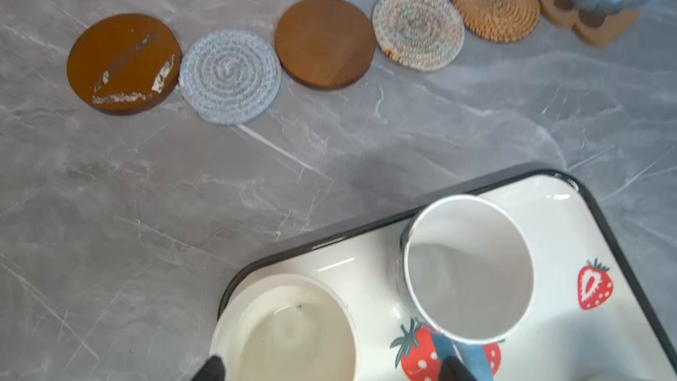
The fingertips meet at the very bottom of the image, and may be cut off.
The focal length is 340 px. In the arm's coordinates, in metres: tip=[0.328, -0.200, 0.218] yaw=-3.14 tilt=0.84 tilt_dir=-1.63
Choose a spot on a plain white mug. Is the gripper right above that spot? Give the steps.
Plain white mug: at (286, 339)
Going straight down, the gripper lands at: (312, 345)
Offset right in the picture ≈ -0.022 m
Offset up in the picture ≈ 0.004 m
Picture right, in the arm's axes = (cos(yaw), sin(yaw)) = (cos(-3.14), sin(-3.14)) = (-1.000, -0.002)
Picture up, in the arm's axes = (-sin(yaw), cos(yaw)) = (0.002, -1.000)
Move = offset right · picture right + offset up · picture up = -0.022 · (-1.000, -0.002) + 0.004 · (0.002, -1.000) = (0.022, -0.004) m
Goal = tip + move = (0.328, -0.200) + (0.022, -0.004) = (0.350, -0.204) m
Distance to move = √(0.022² + (-0.004)²) = 0.022 m
Lined up (within 0.02 m)? 0.022 ≥ 0.02, so no
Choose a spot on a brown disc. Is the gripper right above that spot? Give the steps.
Brown disc: at (125, 56)
Going straight down, the gripper lands at: (312, 345)
Offset right in the picture ≈ -0.195 m
Offset up in the picture ≈ 0.253 m
Picture right, in the arm's axes = (cos(yaw), sin(yaw)) = (cos(-3.14), sin(-3.14)) = (-1.000, -0.002)
Picture up, in the arm's axes = (-sin(yaw), cos(yaw)) = (0.002, -1.000)
Move = offset right · picture right + offset up · picture up = -0.195 · (-1.000, -0.002) + 0.253 · (0.002, -1.000) = (0.196, -0.253) m
Goal = tip + move = (0.328, -0.200) + (0.196, -0.253) = (0.524, -0.453) m
Distance to move = √(0.196² + (-0.253)²) = 0.320 m
Lined up (within 0.02 m)? 0.320 ≥ 0.02, so no
